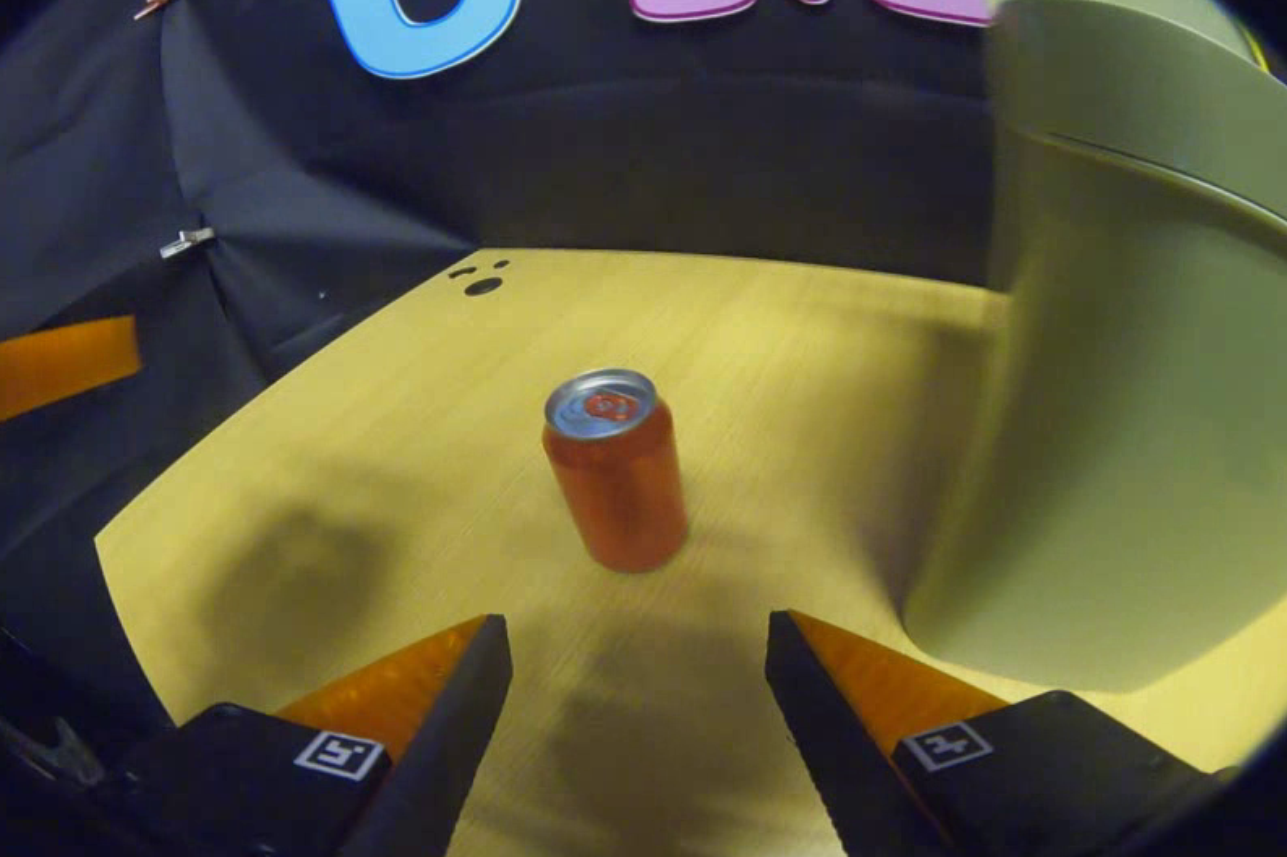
Before I do anything, I need to know how wide the pop can at (x=615, y=469) is.
(1) 5.7 cm
(2) 9.6 cm

1

dist the pop can at (x=615, y=469) to the wooden table at (x=370, y=457)?
(1) 55.4 cm
(2) 107.9 cm
(3) 210.0 cm
(4) 28.5 cm

4

Which of the wooden table at (x=370, y=457) and the pop can at (x=615, y=469) is at the front, depth-wise?
(1) the wooden table
(2) the pop can

2

